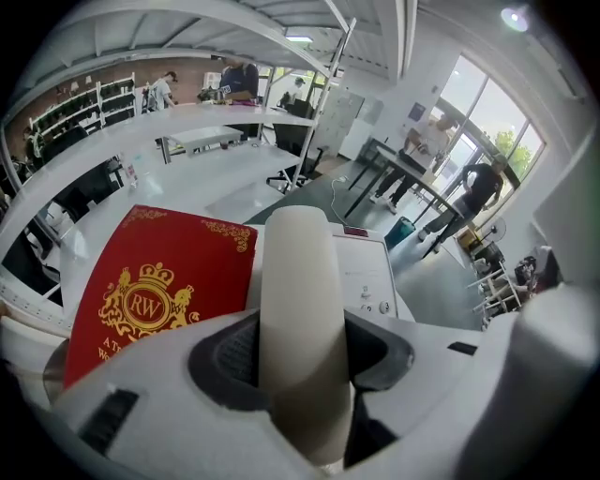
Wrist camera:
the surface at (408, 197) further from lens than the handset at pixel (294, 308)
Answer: Yes
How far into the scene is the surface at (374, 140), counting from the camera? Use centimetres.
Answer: 301.5
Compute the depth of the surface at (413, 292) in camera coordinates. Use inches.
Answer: 47.4
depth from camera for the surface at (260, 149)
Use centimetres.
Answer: 114.1
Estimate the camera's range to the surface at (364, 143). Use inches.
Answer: 123.7
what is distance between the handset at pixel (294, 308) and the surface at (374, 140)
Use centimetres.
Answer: 441.9
